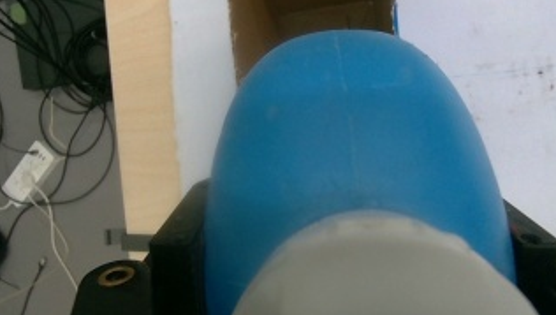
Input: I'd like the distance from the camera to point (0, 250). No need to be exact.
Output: 1336 millimeters
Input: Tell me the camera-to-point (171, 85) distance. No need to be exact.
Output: 452 millimeters
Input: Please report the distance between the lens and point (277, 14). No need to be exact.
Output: 390 millimeters
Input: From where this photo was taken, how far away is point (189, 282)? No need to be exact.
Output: 82 millimeters
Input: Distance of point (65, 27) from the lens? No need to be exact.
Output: 1205 millimeters
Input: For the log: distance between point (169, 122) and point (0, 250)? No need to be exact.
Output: 1257 millimeters
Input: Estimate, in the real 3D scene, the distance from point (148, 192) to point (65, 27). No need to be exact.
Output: 987 millimeters
